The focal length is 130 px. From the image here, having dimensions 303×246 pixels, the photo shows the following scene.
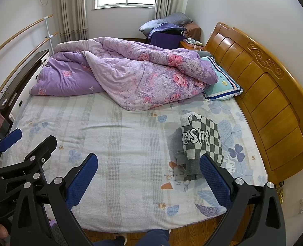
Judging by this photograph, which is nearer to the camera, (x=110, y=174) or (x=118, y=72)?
(x=110, y=174)

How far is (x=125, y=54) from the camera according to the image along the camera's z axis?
1.055 meters

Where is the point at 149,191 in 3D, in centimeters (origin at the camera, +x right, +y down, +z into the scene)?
(-0.9, 34.6, 57.8)

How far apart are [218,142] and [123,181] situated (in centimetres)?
58.1

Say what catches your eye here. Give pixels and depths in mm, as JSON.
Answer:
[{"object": "sweater", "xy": [199, 141], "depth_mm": 583}]

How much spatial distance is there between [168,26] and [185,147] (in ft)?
6.770

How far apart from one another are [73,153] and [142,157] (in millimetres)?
405

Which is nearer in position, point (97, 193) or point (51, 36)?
point (97, 193)

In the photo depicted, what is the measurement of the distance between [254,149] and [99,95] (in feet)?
4.198

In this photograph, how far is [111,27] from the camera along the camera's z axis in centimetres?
227.8

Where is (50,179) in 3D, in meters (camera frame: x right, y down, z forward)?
(-0.566, 0.327, 0.497)

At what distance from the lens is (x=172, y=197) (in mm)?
568

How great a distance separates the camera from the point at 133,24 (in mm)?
2327

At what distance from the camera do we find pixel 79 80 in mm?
833

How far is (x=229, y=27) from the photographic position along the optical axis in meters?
0.990

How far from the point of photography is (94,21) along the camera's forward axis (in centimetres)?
206.0

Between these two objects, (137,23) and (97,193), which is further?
(137,23)

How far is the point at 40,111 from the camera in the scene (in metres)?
0.710
